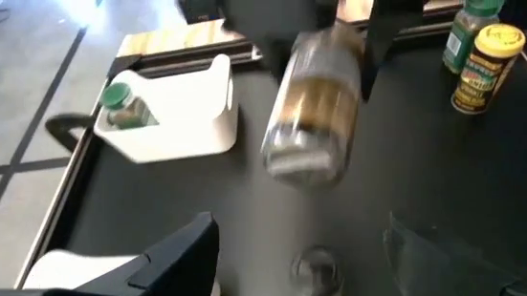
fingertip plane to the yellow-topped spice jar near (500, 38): 30 centimeters
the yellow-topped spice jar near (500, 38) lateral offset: right by 26 centimeters
